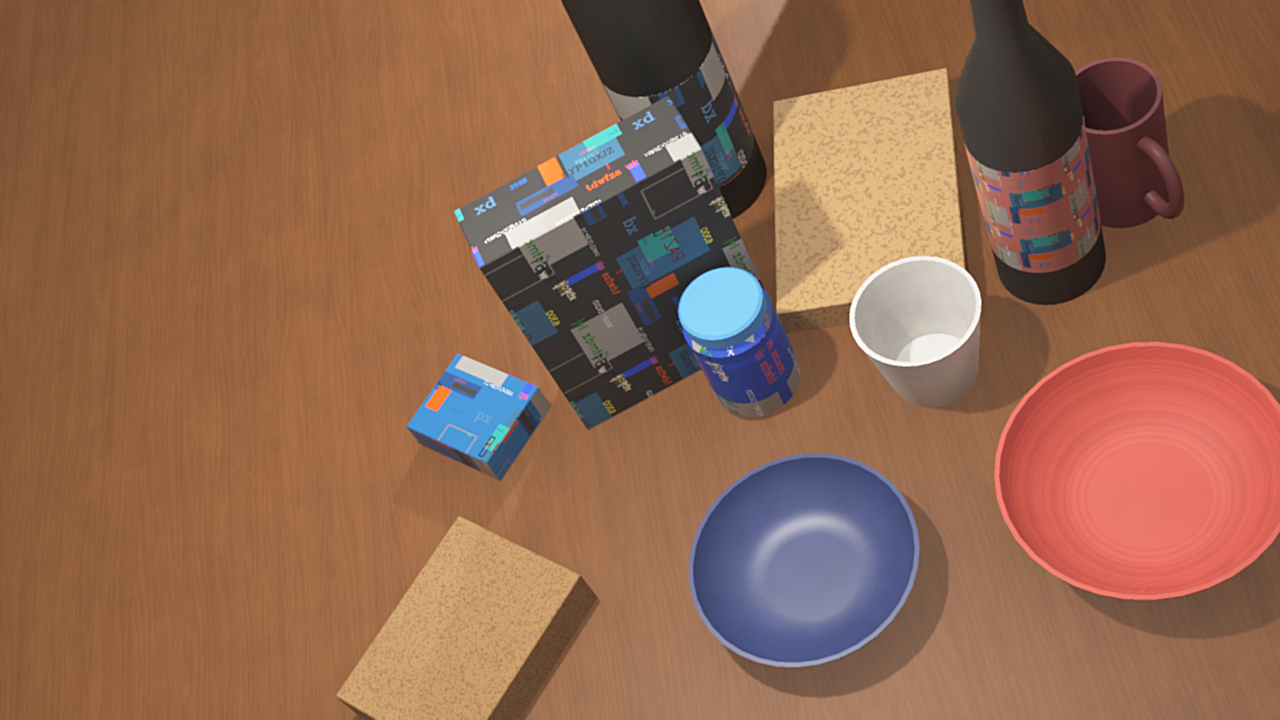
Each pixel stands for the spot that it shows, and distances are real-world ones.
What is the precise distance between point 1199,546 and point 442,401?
21.66 inches

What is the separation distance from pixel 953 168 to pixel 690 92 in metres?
0.204

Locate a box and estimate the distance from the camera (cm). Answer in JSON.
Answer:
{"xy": [608, 257], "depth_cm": 114.5}

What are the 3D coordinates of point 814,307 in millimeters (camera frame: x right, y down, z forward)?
(125, -38, 1235)

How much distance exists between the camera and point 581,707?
115.1 cm

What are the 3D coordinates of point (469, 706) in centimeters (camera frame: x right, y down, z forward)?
(-11.2, 22.8, 113.6)

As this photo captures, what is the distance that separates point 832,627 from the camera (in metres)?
1.120

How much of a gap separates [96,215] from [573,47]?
46.8cm

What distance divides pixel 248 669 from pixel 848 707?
1.465ft

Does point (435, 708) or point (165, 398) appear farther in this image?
point (165, 398)

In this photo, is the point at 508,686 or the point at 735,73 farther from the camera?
the point at 735,73

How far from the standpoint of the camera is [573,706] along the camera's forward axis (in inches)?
45.41

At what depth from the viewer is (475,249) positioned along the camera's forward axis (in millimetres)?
1117

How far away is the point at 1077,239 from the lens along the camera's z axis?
1153 mm

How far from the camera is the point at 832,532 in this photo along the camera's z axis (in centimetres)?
115.8

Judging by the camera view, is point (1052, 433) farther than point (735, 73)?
No

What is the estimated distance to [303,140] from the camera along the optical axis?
154.4 centimetres

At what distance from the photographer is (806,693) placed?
110.6cm
